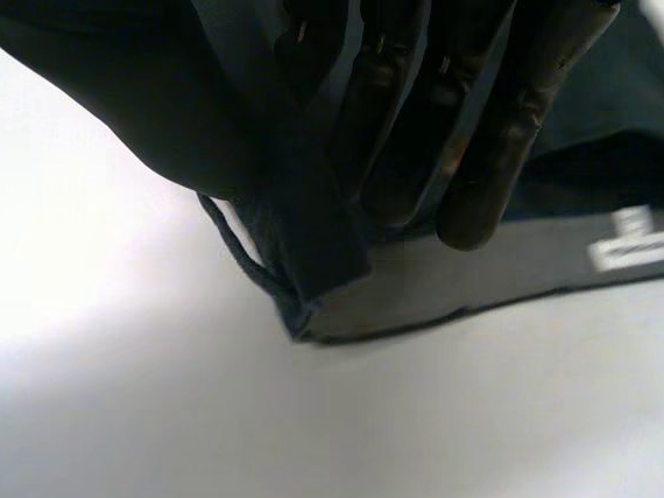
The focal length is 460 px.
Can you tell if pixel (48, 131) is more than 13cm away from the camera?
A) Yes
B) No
A
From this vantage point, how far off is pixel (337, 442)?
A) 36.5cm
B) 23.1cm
B
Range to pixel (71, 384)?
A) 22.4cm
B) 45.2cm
A
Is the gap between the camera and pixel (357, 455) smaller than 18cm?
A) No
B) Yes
A
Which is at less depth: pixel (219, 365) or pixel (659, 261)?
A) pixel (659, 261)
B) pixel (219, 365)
B
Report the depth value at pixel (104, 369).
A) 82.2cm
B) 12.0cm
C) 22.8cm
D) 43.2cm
C
